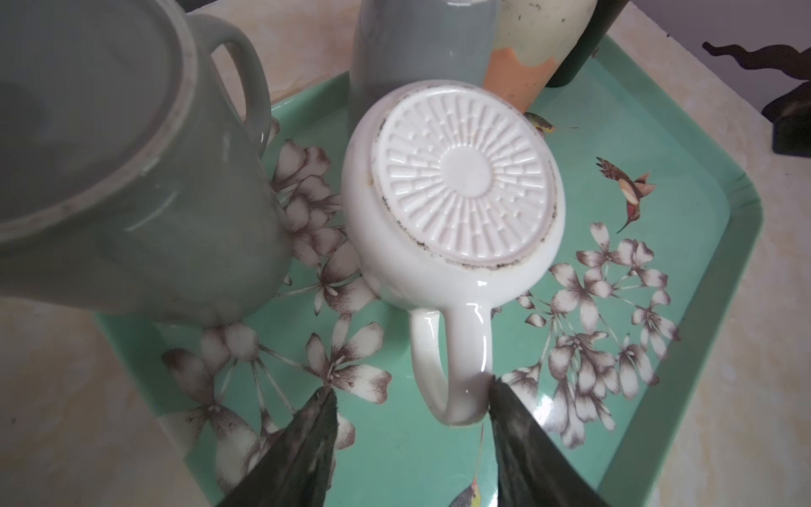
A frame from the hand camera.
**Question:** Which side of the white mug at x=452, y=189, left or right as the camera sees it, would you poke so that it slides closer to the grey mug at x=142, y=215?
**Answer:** Right

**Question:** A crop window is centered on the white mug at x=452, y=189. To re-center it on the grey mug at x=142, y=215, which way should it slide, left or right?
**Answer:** Left

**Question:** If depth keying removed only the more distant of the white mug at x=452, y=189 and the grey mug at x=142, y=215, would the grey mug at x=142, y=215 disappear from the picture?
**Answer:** No

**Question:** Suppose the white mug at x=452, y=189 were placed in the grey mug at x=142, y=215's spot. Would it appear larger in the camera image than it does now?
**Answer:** Yes

